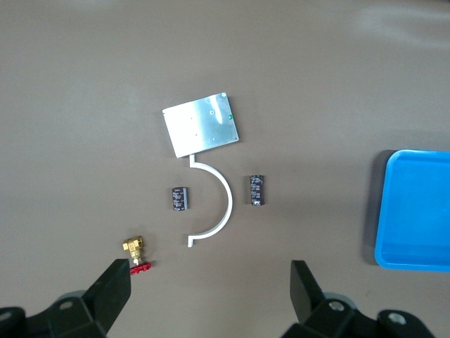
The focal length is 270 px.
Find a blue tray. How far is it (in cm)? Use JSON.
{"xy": [394, 211], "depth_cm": 60.8}
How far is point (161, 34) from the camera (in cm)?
55.3
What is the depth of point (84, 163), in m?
0.580
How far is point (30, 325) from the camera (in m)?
0.101
